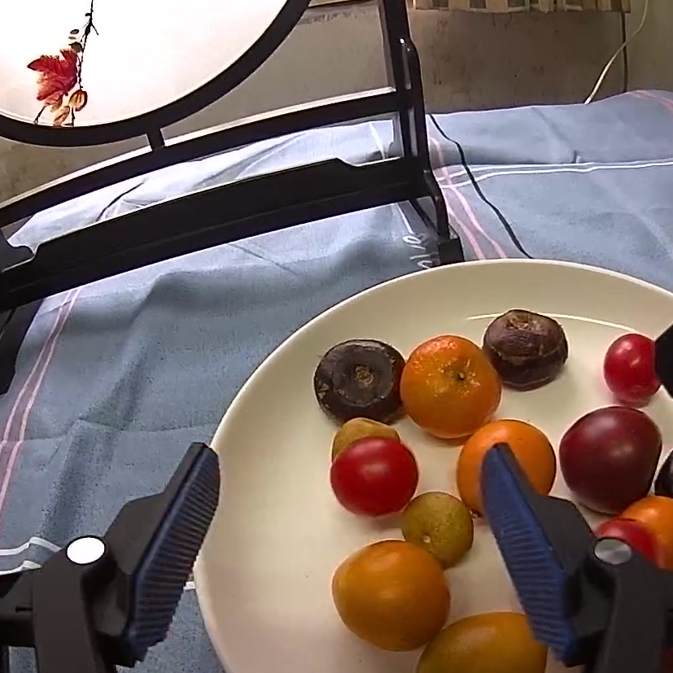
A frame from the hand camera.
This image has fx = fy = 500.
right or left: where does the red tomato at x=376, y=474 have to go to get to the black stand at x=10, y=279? left
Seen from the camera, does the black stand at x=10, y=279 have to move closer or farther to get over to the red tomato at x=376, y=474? closer
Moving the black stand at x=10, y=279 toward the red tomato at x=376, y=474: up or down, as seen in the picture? down
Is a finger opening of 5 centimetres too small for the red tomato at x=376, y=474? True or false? false
